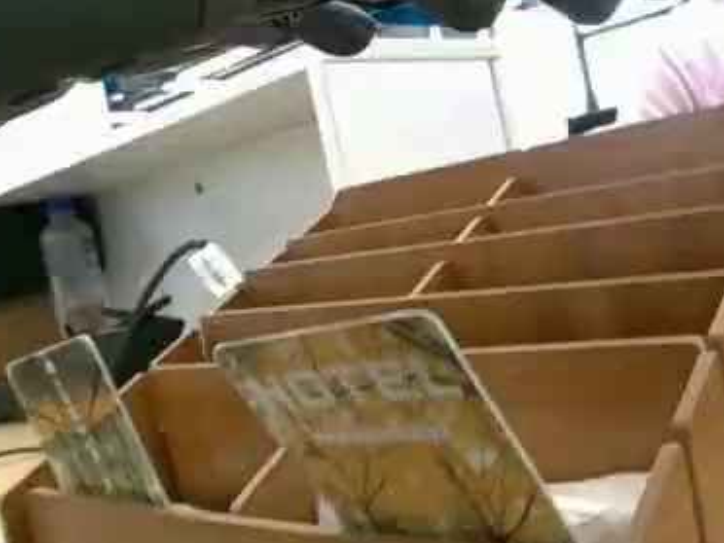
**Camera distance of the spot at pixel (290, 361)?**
Around 5.8 inches

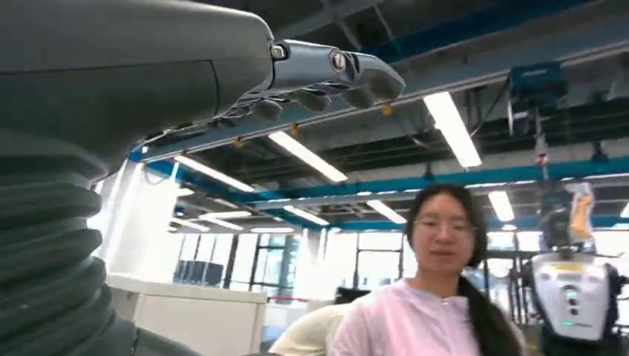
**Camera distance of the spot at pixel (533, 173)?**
Around 134.9 inches

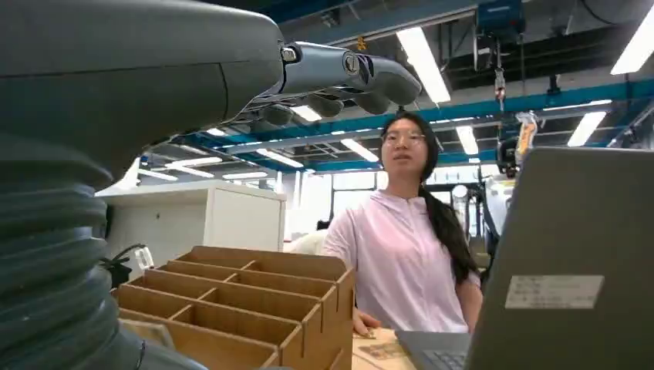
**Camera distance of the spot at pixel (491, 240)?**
Around 69.4 inches

